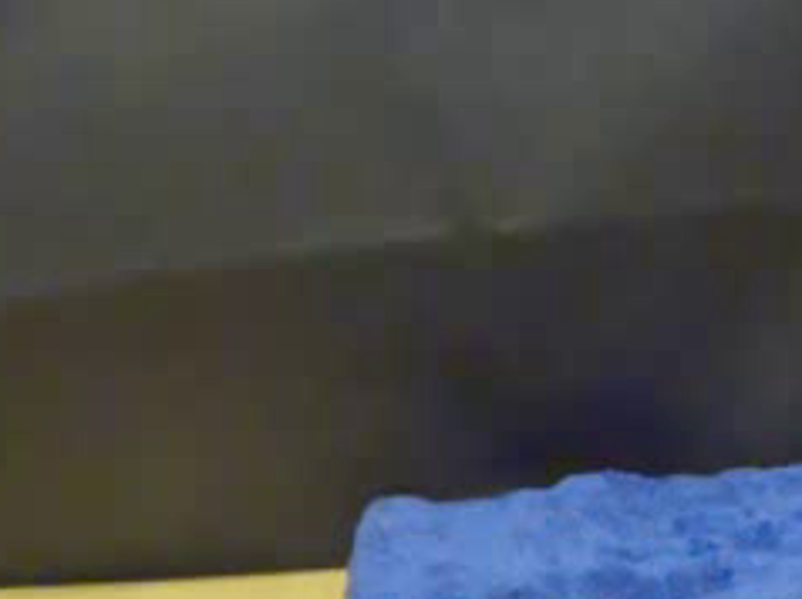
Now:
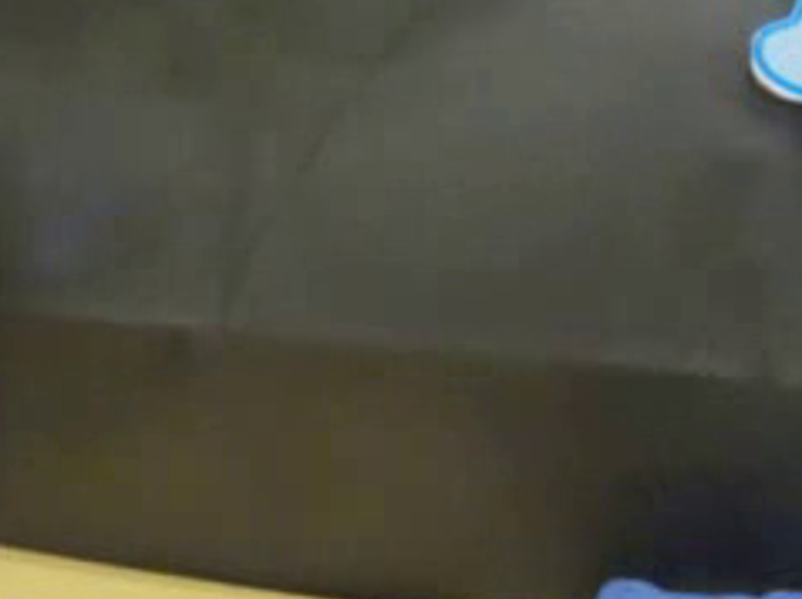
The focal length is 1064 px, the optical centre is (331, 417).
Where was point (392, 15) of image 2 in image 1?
out of view
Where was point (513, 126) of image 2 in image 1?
[119, 23]
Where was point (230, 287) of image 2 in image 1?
out of view
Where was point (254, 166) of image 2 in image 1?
out of view
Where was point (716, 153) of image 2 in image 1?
out of view
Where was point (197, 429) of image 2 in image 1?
out of view
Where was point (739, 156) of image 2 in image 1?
out of view
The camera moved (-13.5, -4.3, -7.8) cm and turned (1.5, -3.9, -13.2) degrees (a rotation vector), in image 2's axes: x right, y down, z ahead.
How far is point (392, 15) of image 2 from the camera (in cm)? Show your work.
Match in image 1: out of view, so can't triangulate
Depth by eye: about 63.1 cm
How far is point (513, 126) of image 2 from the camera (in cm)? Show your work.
Match in image 1: (119, 23)
Lens distortion: too large to triangulate
Depth by eye: about 63.1 cm
